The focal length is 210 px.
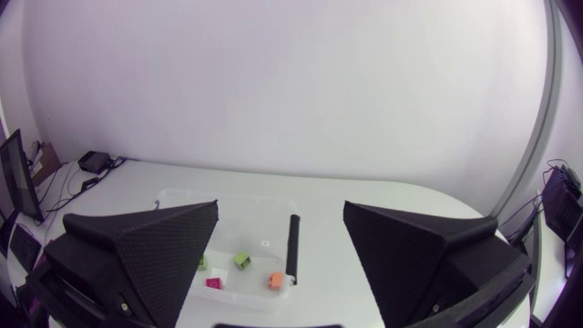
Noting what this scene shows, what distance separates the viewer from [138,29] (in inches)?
17.96

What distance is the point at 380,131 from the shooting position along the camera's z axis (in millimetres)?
551

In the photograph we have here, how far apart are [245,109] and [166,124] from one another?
320 millimetres

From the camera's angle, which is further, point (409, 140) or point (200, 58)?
point (409, 140)

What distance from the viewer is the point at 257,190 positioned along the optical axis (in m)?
0.637

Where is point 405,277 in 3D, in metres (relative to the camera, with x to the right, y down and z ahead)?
(0.041, 0.041, 0.051)

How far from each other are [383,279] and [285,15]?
51.7cm

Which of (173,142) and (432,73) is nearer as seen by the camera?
(432,73)

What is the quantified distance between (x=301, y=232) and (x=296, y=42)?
1.556 feet

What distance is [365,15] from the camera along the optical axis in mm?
383

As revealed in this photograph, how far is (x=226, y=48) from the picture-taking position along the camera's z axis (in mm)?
482

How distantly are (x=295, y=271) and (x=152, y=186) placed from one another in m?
0.645

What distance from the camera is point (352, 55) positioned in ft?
1.465

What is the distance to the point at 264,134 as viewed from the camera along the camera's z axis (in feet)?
2.032

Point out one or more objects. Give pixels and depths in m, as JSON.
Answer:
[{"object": "container", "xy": [182, 197], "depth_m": 0.381}, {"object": "green brick", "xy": [242, 261], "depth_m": 0.395}, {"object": "orange brick", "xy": [276, 280], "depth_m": 0.365}]

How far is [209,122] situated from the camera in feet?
2.048

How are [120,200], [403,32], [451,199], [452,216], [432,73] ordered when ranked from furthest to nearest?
[120,200], [451,199], [452,216], [432,73], [403,32]

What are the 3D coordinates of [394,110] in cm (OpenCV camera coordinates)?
(30.8, -11.8, 50.5)
